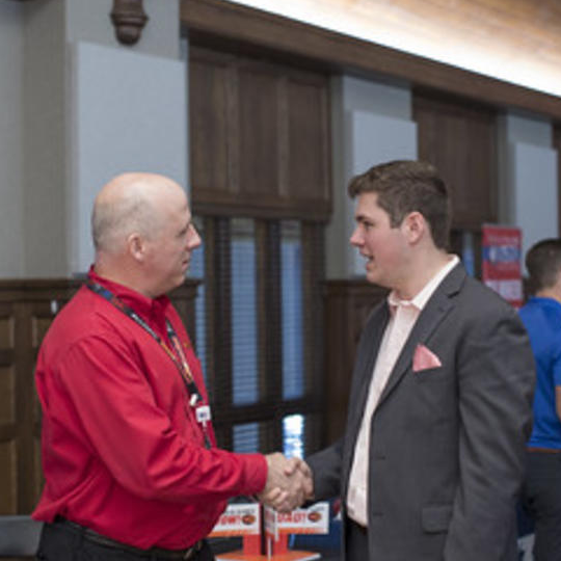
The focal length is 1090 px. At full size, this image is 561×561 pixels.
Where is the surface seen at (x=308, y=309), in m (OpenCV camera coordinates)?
(0.19, 0.19, 7.44)

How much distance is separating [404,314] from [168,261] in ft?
1.84

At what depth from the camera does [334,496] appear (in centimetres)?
297

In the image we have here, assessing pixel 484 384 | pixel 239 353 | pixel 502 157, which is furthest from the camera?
pixel 502 157

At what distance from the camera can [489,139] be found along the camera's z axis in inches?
362

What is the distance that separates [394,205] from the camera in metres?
2.48

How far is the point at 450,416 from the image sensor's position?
2328 mm

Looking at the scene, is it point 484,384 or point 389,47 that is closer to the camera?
point 484,384

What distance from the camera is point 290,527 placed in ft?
11.7

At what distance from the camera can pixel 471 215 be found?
8.89 metres

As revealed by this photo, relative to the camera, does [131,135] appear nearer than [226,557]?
No

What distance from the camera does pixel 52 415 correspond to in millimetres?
2416

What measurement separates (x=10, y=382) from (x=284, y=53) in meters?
2.71

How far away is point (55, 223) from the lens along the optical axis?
5.41 m

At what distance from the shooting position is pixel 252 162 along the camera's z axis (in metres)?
6.92

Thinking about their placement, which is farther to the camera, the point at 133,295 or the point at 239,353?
the point at 239,353

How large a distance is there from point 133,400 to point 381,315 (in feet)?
2.25

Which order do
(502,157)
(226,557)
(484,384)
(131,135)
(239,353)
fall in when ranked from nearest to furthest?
(484,384) → (226,557) → (131,135) → (239,353) → (502,157)

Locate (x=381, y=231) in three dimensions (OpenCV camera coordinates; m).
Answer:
(0.23, -0.11, 2.49)

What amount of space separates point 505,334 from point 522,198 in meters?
7.24

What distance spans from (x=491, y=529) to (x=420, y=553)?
0.60 feet

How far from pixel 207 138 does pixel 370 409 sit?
4302 millimetres

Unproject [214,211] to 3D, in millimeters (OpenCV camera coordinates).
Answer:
(-402, -421, 6659)
